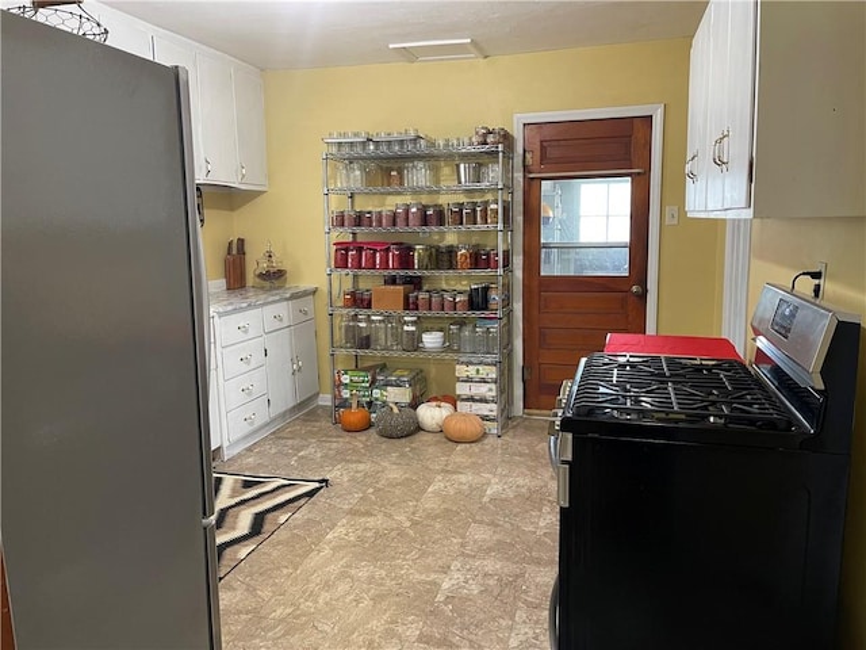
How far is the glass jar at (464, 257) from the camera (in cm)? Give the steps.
Edges: (464, 245), (464, 270)
Real span ≈ 15.6 cm
Apparent span = 270 - 245 = 25 px
Focal length ≈ 690 px
Distance from the camera = focal length * real span / apparent span = 690 * 15.6 / 25 = 430.6 cm
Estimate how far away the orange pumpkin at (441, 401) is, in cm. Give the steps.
Edges: (427, 398), (456, 407)
Real span ≈ 19.6 cm
Apparent span = sqrt((456 - 427)^2 + (407 - 398)^2) = 30 px
Distance from the camera = focal length * real span / apparent span = 690 * 19.6 / 30 = 450.8 cm
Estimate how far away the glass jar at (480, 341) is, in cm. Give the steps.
Edges: (481, 326), (479, 353)
Real span ≈ 17.4 cm
Apparent span = sqrt((481 - 479)^2 + (353 - 326)^2) = 27 px
Distance from the camera = focal length * real span / apparent span = 690 * 17.4 / 27 = 444.7 cm
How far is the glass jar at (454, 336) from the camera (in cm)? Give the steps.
Edges: (455, 321), (454, 350)
Real span ≈ 18.9 cm
Apparent span = sqrt((455 - 454)^2 + (350 - 321)^2) = 29 px
Distance from the camera = focal length * real span / apparent span = 690 * 18.9 / 29 = 449.7 cm
